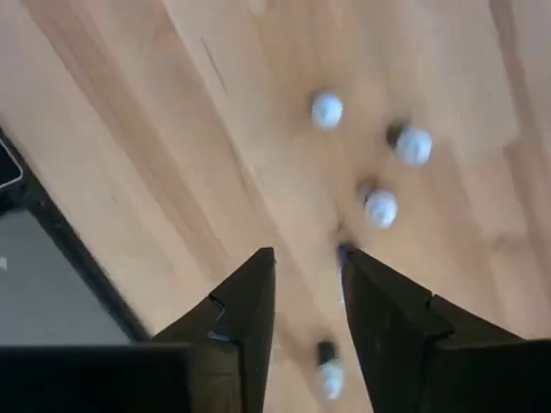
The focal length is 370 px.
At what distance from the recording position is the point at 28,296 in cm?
30.4

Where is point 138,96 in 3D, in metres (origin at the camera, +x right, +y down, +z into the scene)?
(-0.090, -0.072, 0.245)

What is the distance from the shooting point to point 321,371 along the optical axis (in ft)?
0.945

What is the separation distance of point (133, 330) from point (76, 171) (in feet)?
0.456

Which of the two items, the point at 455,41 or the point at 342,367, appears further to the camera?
the point at 342,367

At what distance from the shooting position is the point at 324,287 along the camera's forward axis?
293 millimetres

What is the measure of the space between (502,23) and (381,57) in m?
0.074

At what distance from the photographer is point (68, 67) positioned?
0.240m

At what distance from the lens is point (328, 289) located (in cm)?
29.4

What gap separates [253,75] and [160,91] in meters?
0.062

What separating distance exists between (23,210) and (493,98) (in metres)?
0.335

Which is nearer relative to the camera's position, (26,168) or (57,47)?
(57,47)

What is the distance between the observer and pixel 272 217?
0.273m

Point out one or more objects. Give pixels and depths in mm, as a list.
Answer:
- loose bottles [380,207]: 227 mm

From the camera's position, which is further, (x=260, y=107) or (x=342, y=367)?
(x=342, y=367)

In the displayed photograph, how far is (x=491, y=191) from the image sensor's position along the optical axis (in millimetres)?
261

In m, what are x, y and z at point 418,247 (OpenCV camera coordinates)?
(0.107, 0.031, 0.278)

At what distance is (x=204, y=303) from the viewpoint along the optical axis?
0.241 ft
